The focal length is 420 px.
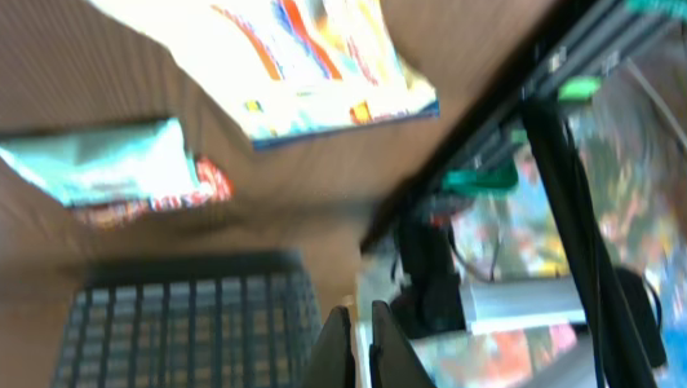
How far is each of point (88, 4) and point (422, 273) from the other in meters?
0.40

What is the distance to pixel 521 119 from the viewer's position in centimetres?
31.3

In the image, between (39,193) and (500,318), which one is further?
(500,318)

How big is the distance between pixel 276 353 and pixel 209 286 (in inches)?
5.40

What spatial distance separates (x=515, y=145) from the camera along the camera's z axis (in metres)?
0.36

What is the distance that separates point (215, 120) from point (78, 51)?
0.10 metres

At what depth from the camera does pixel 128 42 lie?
8.87 inches

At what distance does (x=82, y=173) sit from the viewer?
0.30 meters

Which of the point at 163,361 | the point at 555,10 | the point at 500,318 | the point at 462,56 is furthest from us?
the point at 163,361

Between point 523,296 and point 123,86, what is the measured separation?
0.45 metres

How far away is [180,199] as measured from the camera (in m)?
0.40

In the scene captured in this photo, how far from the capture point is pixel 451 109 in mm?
329

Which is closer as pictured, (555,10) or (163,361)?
(555,10)

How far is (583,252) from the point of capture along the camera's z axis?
27.1 centimetres

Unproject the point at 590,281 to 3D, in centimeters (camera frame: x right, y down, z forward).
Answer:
(15.8, 5.6, 26.6)

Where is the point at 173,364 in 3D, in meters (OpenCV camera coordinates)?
(-0.224, 0.224, 0.559)

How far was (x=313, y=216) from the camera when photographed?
0.54 meters

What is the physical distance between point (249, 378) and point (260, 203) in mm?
255

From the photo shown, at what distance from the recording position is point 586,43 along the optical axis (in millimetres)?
244

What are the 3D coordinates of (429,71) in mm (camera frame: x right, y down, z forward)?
(58, -83, 280)

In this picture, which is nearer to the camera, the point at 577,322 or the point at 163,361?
the point at 577,322

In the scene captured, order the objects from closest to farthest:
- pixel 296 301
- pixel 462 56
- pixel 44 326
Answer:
1. pixel 462 56
2. pixel 296 301
3. pixel 44 326

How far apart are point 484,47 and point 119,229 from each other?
1.458 ft
